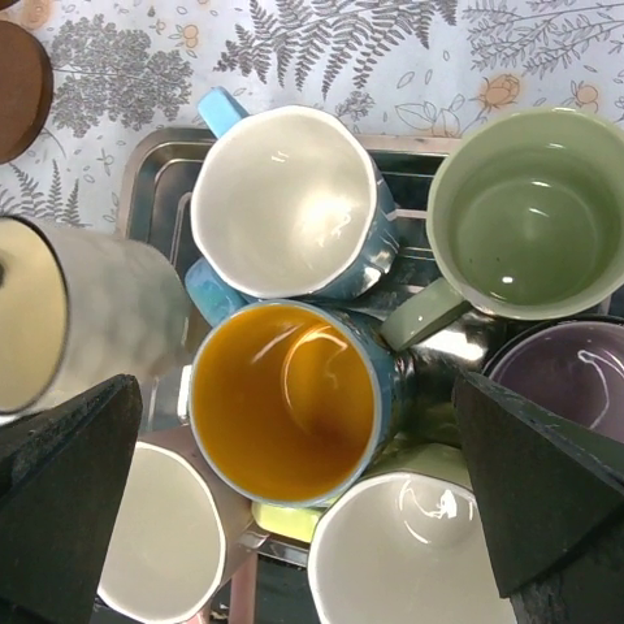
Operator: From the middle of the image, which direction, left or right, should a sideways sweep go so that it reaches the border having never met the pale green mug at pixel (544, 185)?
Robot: left
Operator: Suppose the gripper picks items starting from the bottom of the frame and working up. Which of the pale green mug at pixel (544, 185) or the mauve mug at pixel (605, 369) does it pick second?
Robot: the pale green mug
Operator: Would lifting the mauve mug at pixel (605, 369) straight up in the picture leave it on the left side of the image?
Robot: no
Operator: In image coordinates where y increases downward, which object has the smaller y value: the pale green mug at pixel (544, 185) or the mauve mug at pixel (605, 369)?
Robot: the pale green mug
